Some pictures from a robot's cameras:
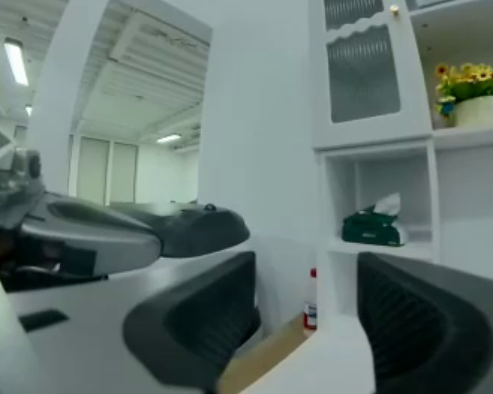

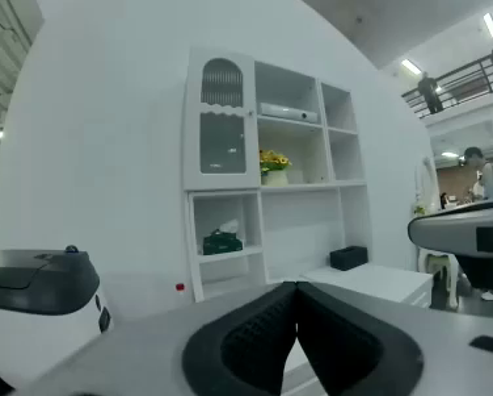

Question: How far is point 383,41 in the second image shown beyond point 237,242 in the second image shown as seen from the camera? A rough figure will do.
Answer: 198 cm.

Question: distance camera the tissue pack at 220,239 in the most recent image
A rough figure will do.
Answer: 80 cm.

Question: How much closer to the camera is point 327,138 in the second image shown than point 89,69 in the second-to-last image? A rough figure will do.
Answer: 151 cm.

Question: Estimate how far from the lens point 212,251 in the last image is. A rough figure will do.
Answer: 79 cm.

